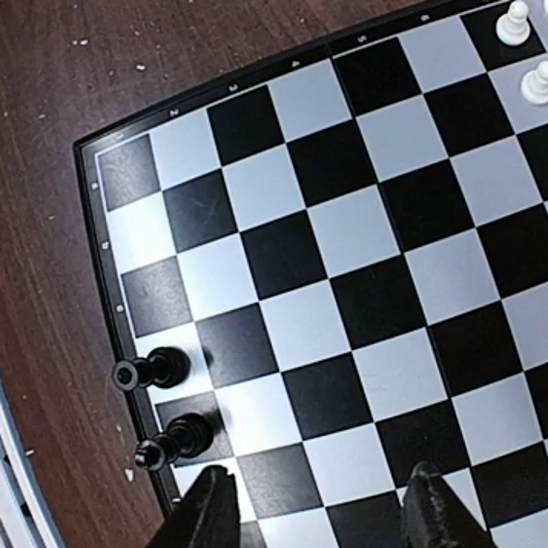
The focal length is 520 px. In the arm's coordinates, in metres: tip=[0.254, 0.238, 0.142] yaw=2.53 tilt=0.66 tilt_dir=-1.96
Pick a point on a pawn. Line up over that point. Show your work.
Pawn: pixel (511, 25)
Spot straight below the gripper: (366, 405)
Offset right in the image: about 0.074 m
Offset up in the image: about 0.158 m
Image right, in the arm's axes = (cos(yaw), sin(yaw)) = (cos(2.53), sin(2.53)) = (-0.819, 0.574)
Image up, in the arm's axes = (-sin(yaw), cos(yaw)) = (-0.574, -0.819)
Move = offset right * image right + offset up * image up = 0.074 * (-0.819, 0.574) + 0.158 * (-0.574, -0.819) = (-0.151, -0.087) m
Goal = tip + move = (0.254, 0.238) + (-0.151, -0.087) = (0.103, 0.151) m
Distance to move = sqrt((-0.151)^2 + (-0.087)^2) = 0.174 m
Lined up to begin with (within 0.02 m)? 0.174 >= 0.02, so no
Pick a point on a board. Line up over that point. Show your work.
Board: pixel (338, 221)
Spot straight below the gripper: (366, 405)
Offset right in the image: about -0.009 m
Offset up in the image: about 0.077 m
Image right, in the arm's axes = (cos(yaw), sin(yaw)) = (cos(2.53), sin(2.53)) = (-0.819, 0.574)
Image up, in the arm's axes = (-sin(yaw), cos(yaw)) = (-0.574, -0.819)
Move = offset right * image right + offset up * image up = -0.009 * (-0.819, 0.574) + 0.077 * (-0.574, -0.819) = (-0.037, -0.068) m
Goal = tip + move = (0.254, 0.238) + (-0.037, -0.068) = (0.217, 0.170) m
Distance to move = sqrt((-0.037)^2 + (-0.068)^2) = 0.077 m
Lined up to begin with (within 0.02 m)? 0.077 >= 0.02, so no
